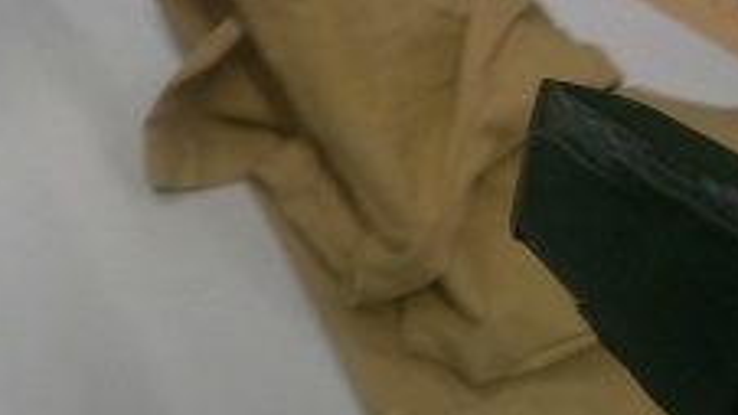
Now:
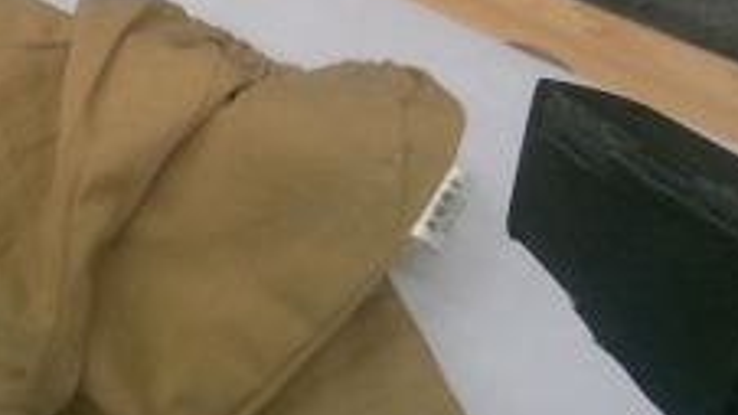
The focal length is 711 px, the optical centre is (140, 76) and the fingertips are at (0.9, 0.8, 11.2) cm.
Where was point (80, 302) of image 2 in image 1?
[459, 208]
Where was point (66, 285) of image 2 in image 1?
[452, 193]
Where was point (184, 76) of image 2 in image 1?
[570, 63]
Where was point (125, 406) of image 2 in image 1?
[475, 302]
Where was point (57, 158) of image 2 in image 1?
[457, 98]
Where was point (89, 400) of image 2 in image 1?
[444, 290]
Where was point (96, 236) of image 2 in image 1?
[478, 165]
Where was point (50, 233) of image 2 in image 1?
[445, 152]
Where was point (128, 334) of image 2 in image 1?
[477, 253]
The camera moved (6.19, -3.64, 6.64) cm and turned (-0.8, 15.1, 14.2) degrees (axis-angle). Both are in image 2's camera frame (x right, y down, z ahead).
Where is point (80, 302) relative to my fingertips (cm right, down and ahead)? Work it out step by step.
Same point in image 1: (459, 208)
Lens distortion: small
With the camera's turn undone = (459, 208) rotated by (0.8, -15.1, -14.2) degrees = (274, 134)
Disparity in x = 274 - 80 = 194 px
Pixels from centre = 274 - 140 = 134 px
Depth = (focal length * move right - pixels from centre * move ahead) / disparity = (711 * 6.19 - 134 * 6.64) / 194 = (4401.09 - 889.76) / 194 = 3511.33 / 194 = 18.1 cm
Right of the camera = (x - centre x) * depth / focal length = (80 - 140) * 18.1 / 711 = -1.5 cm
Down from the camera = (y - centre y) * depth / focal length = (302 - 76) * 18.1 / 711 = 5.8 cm
From the fingertips = (right, down, depth) - fingertips = (-1.5, 5.8, 18.1) - (0.9, 0.8, 11.2) = (-2.4, 5.0, 6.9) cm
Is that point where the fingertips would close? no
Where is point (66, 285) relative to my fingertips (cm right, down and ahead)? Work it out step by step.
Same point in image 1: (452, 193)
Lens distortion: small
With the camera's turn undone = (452, 193) rotated by (0.8, -15.1, -14.2) degrees = (265, 122)
Disparity in x = 265 - 66 = 199 px
Pixels from centre = 265 - 140 = 125 px
Depth = (focal length * move right - pixels from centre * move ahead) / disparity = (711 * 6.19 - 125 * 6.64) / 199 = (4401.09 - 830) / 199 = 3571.09 / 199 = 17.9 cm
Right of the camera = (x - centre x) * depth / focal length = (66 - 140) * 17.9 / 711 = -1.9 cm
Down from the camera = (y - centre y) * depth / focal length = (285 - 76) * 17.9 / 711 = 5.3 cm
From the fingertips = (right, down, depth) - fingertips = (-1.9, 5.3, 17.9) - (0.9, 0.8, 11.2) = (-2.8, 4.5, 6.7) cm
Is that point where the fingertips would close? no
